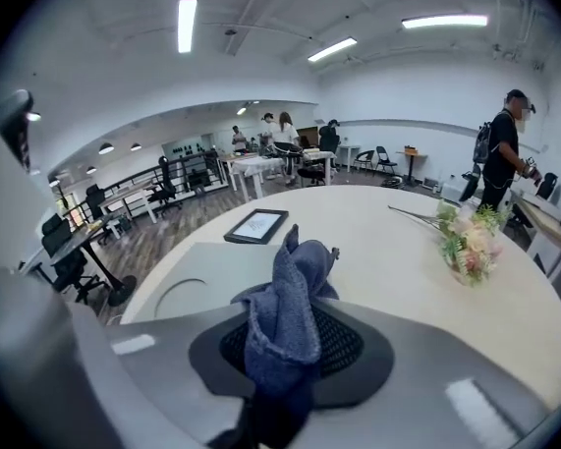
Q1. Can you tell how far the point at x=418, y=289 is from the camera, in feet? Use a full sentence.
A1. The camera sees the point at x=418, y=289 at a depth of 0.5 ft.

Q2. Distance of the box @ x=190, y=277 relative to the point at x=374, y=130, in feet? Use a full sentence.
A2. The segment joining the point at x=374, y=130 and the box @ x=190, y=277 has a length of 15.7 ft.

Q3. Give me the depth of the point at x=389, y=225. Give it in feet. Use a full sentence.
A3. The point at x=389, y=225 appears at a camera distance of 1.0 ft.

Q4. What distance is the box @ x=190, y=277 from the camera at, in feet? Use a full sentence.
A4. The range from the camera to the box @ x=190, y=277 is 0.6 ft.

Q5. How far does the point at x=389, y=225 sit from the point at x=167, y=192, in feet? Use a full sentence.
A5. The direct distance between the point at x=167, y=192 and the point at x=389, y=225 works out to 11.1 ft.

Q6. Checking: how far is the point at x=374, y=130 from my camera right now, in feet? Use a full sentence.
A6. The depth of the point at x=374, y=130 is 10.3 ft.

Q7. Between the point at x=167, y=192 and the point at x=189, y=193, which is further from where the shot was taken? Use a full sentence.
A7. Comparing the point at x=189, y=193 with the point at x=167, y=192, the object at greater depth is the point at x=189, y=193.

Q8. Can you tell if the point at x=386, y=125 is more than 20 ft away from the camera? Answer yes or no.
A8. no

